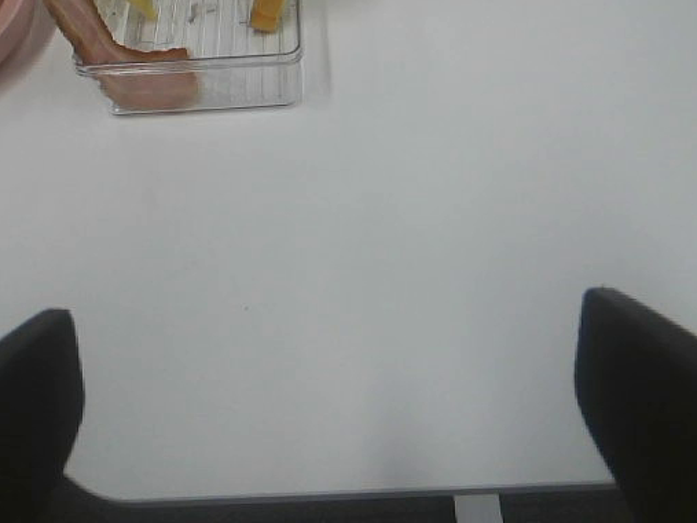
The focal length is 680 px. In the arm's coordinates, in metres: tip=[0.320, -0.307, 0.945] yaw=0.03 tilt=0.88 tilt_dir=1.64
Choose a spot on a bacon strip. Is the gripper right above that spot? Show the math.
Bacon strip: at (68, 3)
Spot straight below the gripper: (327, 476)
Offset right in the picture ≈ -0.142 m
Offset up in the picture ≈ 0.240 m
Picture right, in the arm's axes = (cos(yaw), sin(yaw)) = (cos(0.03), sin(0.03)) = (1.000, 0.030)
Picture up, in the arm's axes = (-sin(yaw), cos(yaw)) = (-0.030, 1.000)
Move = offset right * picture right + offset up * picture up = -0.142 * (1.000, 0.030) + 0.240 * (-0.030, 1.000) = (-0.149, 0.236) m
Goal = tip + move = (0.320, -0.307) + (-0.149, 0.236) = (0.171, -0.071) m
Distance to move = sqrt((-0.149)^2 + 0.236^2) = 0.279 m
Lined up (within 0.02 m)? 0.279 >= 0.02, so no
